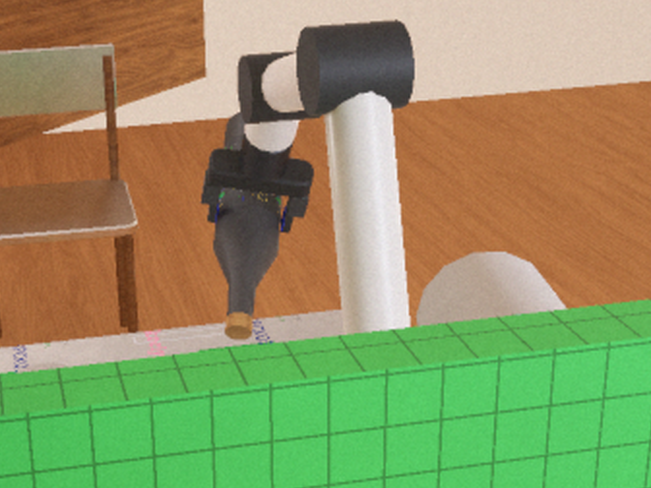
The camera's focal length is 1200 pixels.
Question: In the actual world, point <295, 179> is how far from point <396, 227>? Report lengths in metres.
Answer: 0.385

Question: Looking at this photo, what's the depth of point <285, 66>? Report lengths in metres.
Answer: 1.090

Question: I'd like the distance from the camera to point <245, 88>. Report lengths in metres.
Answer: 1.215

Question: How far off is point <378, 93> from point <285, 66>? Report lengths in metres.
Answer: 0.173

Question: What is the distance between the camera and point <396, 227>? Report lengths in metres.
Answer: 0.953

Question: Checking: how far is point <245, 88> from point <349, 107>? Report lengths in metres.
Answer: 0.299

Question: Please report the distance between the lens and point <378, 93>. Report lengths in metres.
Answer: 0.941

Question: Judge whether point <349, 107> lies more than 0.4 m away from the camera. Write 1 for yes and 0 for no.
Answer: 1

